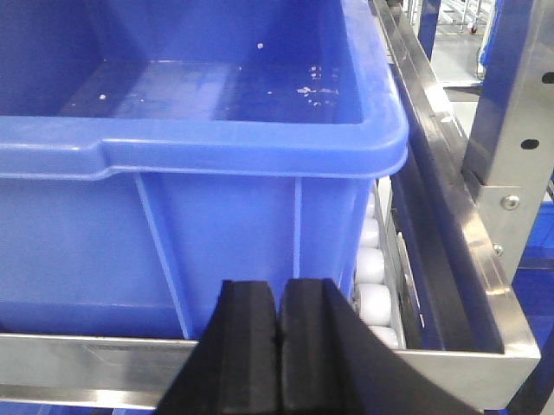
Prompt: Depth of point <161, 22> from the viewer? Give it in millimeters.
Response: 575 millimeters

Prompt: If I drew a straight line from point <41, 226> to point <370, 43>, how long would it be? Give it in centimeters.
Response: 18.7 centimeters

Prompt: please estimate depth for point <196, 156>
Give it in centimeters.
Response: 16.0 centimeters

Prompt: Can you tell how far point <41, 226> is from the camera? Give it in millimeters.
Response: 208 millimeters

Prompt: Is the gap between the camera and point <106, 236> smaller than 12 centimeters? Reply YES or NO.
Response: NO

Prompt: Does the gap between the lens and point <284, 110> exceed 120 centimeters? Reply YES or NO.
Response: NO

